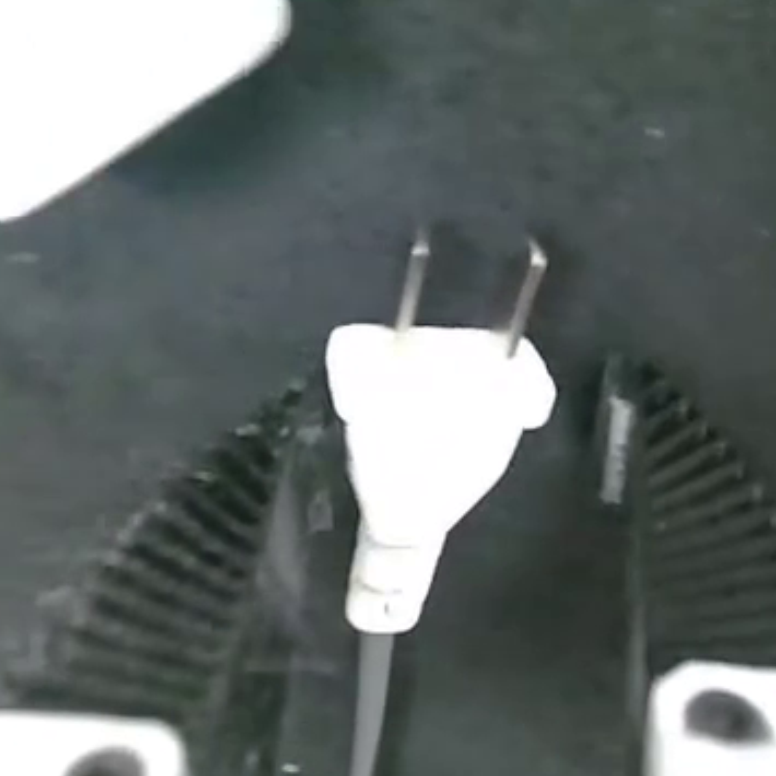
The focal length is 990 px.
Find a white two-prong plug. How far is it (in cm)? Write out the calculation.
Pixel: (438, 405)
Edge pixels: (346, 438), (541, 424)
Apparent size = sqrt((541 - 346)^2 + (438 - 424)^2) = 196 px
True size: about 2.3 cm
Distance from the camera = focal length * true size / apparent size = 990 * 2.3 / 196 = 11.6 cm
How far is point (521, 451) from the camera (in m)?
0.123
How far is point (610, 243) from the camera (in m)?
0.112
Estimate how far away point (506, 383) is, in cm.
11.7
